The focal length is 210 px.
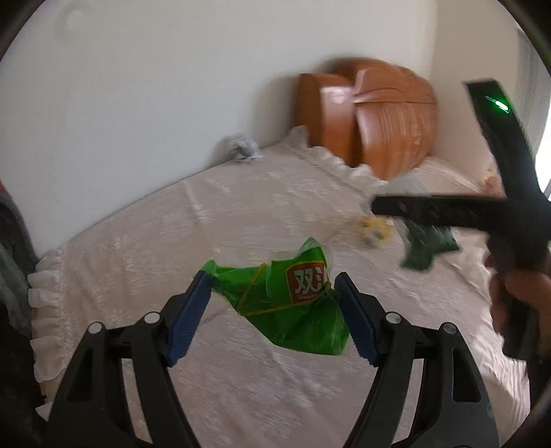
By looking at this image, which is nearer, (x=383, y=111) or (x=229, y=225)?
(x=229, y=225)

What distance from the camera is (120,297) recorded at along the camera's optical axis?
0.735 ft

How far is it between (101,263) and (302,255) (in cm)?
33.9

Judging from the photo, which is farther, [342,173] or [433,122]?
[433,122]

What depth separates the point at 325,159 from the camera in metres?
0.452

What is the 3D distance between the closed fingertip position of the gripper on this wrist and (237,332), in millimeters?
120

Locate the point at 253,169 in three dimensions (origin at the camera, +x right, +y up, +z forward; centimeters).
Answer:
(-3.8, 11.5, 43.2)

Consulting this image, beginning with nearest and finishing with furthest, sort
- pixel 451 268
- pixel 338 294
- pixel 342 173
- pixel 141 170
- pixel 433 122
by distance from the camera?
pixel 338 294
pixel 451 268
pixel 141 170
pixel 342 173
pixel 433 122

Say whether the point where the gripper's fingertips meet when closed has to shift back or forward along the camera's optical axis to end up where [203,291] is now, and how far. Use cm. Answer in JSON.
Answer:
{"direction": "back", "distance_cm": 3.5}

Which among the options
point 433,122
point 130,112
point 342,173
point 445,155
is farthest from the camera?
point 445,155

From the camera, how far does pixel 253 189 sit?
38.4 centimetres

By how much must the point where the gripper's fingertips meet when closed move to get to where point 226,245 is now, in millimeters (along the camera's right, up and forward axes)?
(-63, 5, 163)

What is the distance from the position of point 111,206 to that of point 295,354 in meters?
0.417

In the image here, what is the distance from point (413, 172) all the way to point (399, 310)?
1151mm

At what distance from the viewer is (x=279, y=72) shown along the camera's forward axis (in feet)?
1.340

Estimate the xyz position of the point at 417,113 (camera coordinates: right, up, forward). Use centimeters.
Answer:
(74.5, 56.8, 78.0)

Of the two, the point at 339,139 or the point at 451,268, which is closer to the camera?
the point at 451,268

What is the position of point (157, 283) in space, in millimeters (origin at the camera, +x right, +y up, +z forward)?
(-152, -78, 246)

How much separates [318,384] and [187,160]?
444 mm

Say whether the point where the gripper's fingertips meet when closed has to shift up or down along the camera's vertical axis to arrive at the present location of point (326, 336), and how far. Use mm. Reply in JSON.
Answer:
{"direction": "down", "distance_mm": 23}

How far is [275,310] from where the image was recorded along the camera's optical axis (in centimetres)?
10.0

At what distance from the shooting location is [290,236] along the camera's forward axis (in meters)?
0.305

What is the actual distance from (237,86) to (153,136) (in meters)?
0.202

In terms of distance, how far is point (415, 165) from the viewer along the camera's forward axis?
3.315 ft

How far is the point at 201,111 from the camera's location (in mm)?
367

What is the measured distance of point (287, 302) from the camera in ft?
0.320

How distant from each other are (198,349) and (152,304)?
8.6 centimetres
